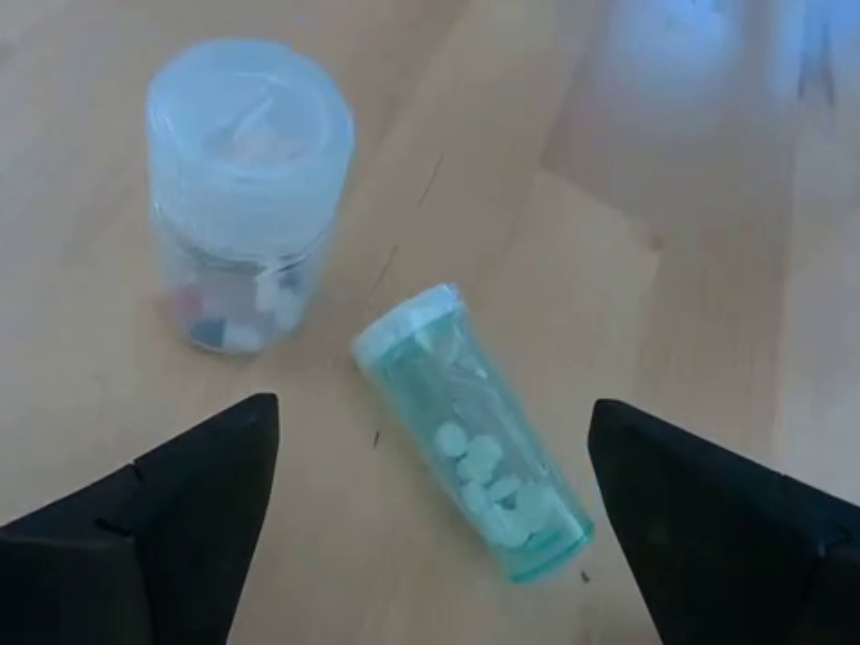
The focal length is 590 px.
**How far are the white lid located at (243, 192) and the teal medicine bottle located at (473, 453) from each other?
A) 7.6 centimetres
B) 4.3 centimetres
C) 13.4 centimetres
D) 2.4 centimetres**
A)

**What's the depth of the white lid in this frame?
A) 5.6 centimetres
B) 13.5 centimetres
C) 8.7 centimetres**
C)

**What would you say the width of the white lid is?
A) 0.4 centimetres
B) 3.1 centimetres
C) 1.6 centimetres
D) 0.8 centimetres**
B)

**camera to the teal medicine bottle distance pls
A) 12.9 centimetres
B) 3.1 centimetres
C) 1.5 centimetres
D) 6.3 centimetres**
A)

